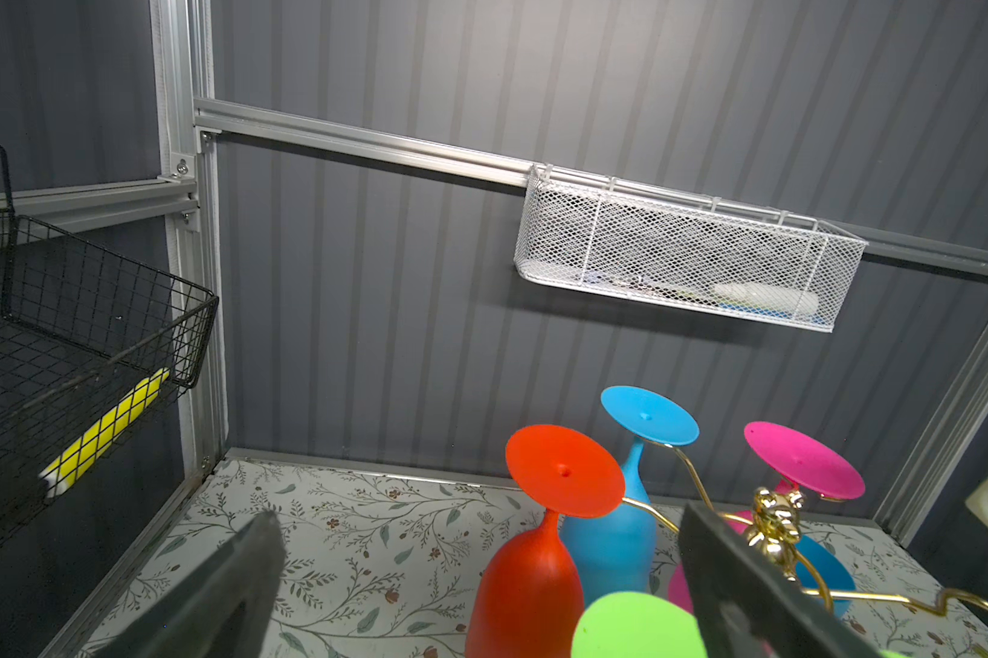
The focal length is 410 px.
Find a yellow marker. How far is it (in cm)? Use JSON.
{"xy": [68, 466], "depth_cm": 23.6}
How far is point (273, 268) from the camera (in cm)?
58.0
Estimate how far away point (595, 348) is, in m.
0.636
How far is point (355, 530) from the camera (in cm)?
54.4
